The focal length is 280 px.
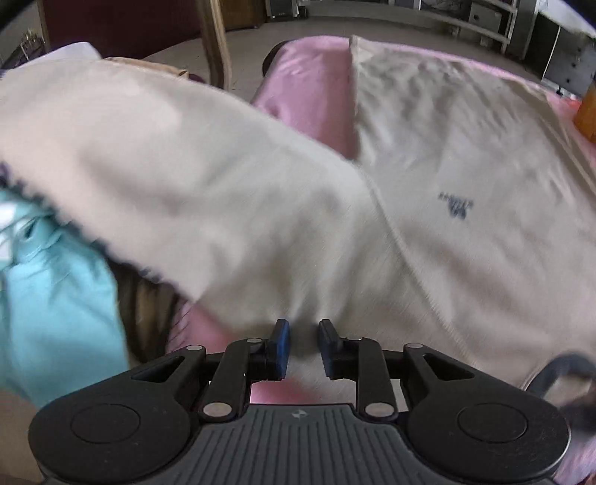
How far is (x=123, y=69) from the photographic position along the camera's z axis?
0.413ft

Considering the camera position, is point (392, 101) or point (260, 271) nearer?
point (260, 271)

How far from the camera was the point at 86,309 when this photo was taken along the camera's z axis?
0.434ft

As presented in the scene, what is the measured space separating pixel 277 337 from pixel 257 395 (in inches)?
2.30

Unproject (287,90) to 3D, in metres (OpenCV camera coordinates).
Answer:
(-0.017, -0.209, 0.289)

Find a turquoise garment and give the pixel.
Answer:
[56, 291]

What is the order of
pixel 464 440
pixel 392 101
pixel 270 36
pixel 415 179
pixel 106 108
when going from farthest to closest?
pixel 270 36 → pixel 392 101 → pixel 415 179 → pixel 106 108 → pixel 464 440

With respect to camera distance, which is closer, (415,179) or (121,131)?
(121,131)

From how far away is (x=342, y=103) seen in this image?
10.56 inches

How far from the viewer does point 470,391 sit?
60mm

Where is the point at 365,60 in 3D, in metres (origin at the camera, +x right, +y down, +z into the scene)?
(0.096, -0.299, 0.321)

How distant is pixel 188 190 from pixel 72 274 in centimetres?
9.3

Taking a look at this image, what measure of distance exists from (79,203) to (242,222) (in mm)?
101

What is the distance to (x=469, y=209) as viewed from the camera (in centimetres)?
19.3

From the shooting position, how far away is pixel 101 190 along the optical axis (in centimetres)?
12.1

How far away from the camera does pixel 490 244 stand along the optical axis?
0.585ft

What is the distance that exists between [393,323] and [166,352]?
5.82 inches

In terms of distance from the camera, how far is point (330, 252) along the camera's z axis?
0.574 feet
